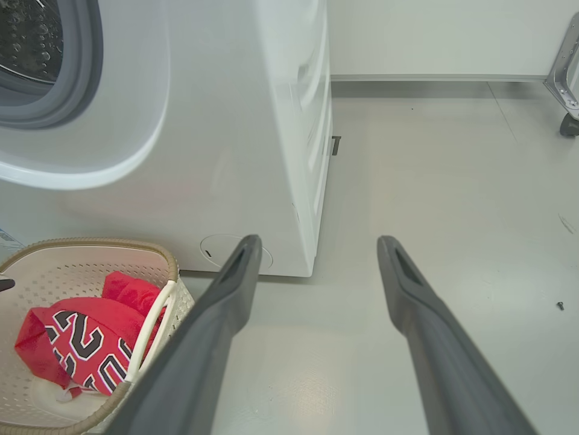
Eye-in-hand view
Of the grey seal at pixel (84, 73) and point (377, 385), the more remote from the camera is point (377, 385).
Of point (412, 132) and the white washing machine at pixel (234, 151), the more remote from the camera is point (412, 132).
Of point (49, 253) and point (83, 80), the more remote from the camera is point (49, 253).
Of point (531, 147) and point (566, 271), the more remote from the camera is point (531, 147).
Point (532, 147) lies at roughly 58.5 centimetres from the camera.
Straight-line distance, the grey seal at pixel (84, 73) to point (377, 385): 43.1 centimetres.
